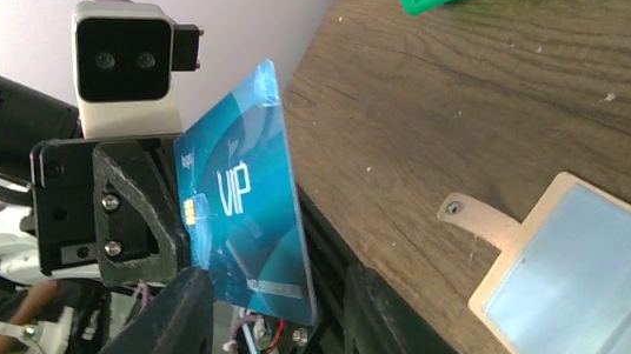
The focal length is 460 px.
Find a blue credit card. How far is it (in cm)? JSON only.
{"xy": [236, 181], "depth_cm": 11.7}
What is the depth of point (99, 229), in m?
0.210
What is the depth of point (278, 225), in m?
0.097
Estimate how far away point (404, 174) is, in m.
0.399
